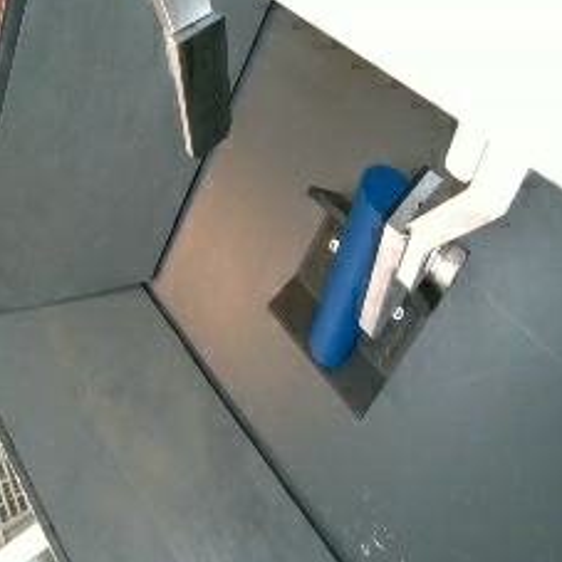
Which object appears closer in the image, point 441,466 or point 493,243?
point 493,243

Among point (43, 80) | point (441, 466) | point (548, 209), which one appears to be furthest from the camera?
point (43, 80)

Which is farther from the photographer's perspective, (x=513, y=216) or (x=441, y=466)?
(x=441, y=466)

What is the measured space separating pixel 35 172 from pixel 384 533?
47.3 centimetres

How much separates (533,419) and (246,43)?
1.233ft

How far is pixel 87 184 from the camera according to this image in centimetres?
43.6

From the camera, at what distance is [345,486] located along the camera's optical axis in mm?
399

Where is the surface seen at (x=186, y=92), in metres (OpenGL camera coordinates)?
(-0.036, 0.054, -0.146)

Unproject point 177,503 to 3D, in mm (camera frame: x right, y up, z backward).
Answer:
(-112, -180, -407)

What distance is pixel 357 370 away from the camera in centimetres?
36.7

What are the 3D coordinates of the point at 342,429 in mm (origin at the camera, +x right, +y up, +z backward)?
(63, -114, -397)

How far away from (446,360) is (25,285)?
48.7 cm

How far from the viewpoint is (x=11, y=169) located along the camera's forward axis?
416 millimetres

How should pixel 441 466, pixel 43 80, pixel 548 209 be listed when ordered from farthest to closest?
pixel 43 80 → pixel 441 466 → pixel 548 209

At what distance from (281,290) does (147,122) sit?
0.20 m

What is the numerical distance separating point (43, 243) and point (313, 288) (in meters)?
0.33

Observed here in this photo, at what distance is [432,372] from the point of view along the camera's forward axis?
0.35 meters

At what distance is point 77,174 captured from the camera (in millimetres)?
430

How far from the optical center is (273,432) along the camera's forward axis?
0.43m

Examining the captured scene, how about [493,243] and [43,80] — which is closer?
[493,243]

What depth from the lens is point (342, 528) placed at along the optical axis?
403mm

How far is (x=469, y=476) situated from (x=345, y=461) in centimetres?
11.4

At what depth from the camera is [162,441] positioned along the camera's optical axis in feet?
1.41
